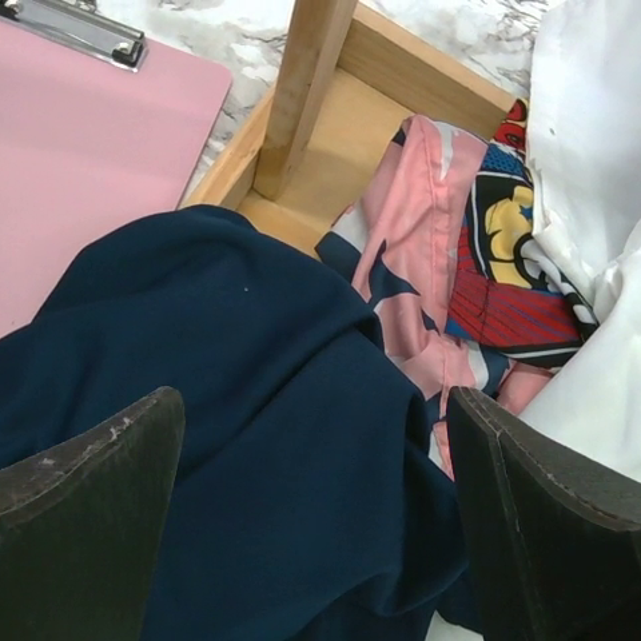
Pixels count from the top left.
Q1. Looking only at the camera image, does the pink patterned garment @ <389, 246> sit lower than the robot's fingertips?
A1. No.

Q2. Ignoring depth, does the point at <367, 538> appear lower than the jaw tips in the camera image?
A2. Yes.

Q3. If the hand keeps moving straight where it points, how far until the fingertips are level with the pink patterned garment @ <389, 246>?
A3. That'd be 14.7 centimetres.

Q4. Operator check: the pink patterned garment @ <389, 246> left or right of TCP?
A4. Right, no doubt.

